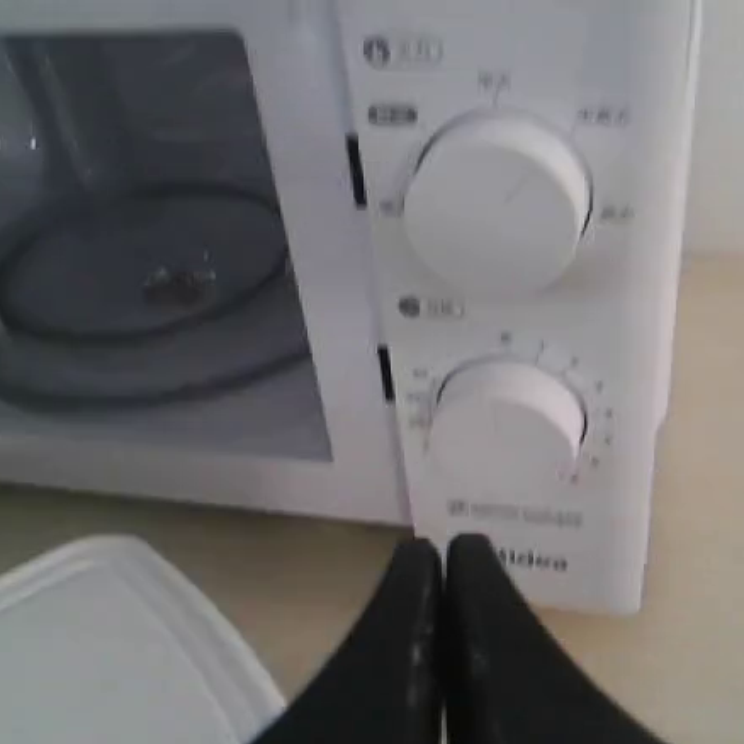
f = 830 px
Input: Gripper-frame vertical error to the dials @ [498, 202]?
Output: up by 40 mm
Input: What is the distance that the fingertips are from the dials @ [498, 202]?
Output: about 108 mm
